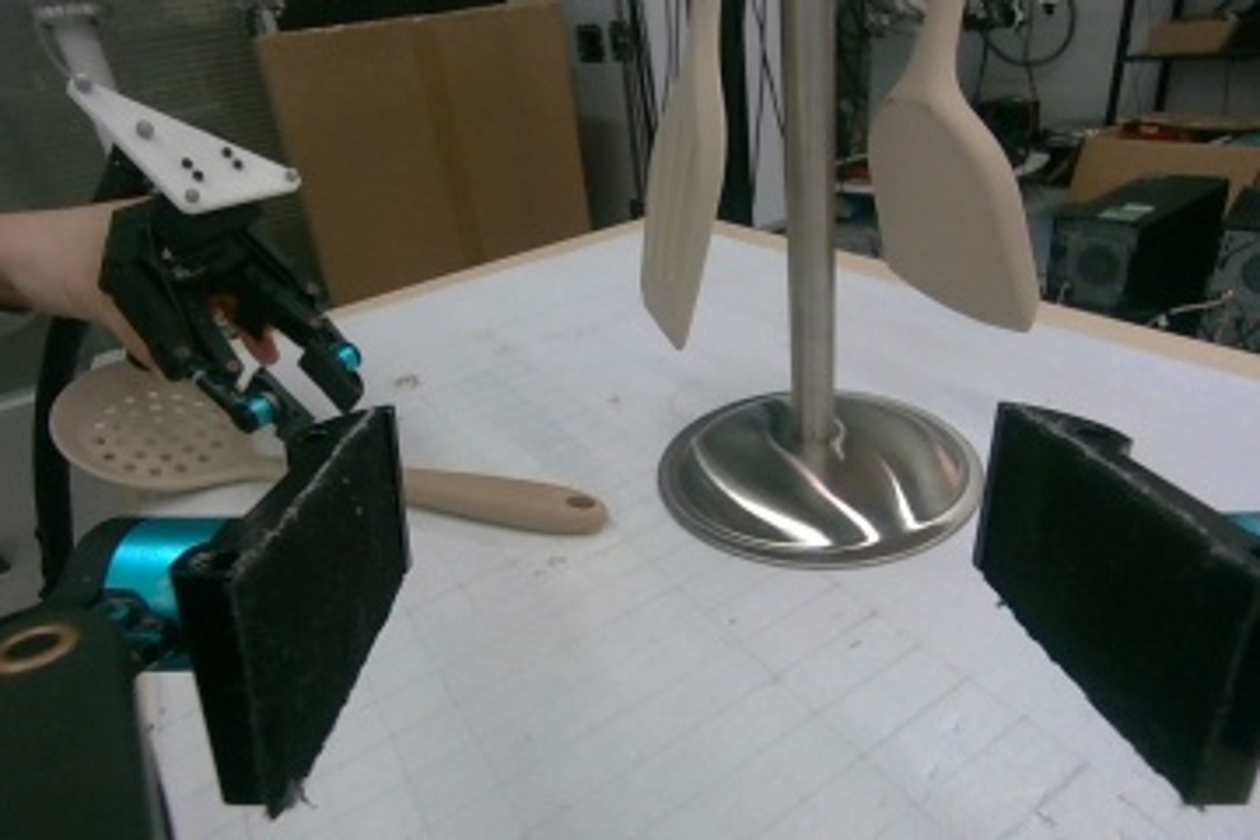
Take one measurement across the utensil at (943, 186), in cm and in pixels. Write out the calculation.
Actual size ≈ 11.4 cm
Edge pixels: (916, 47), (970, 318)
Apparent size = sqrt((970 - 916)^2 + (318 - 47)^2) = 276 px
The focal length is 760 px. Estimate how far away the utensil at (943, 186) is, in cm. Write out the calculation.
Depth = focal length * actual size / apparent size = 760 * 11.4 / 276 = 31.4 cm
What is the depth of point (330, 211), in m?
1.87
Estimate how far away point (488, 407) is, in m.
0.47
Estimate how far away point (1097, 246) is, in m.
1.50
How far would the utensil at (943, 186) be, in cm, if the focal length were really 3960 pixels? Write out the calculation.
Depth = focal length * actual size / apparent size = 3960 * 11.4 / 276 = 163.6 cm
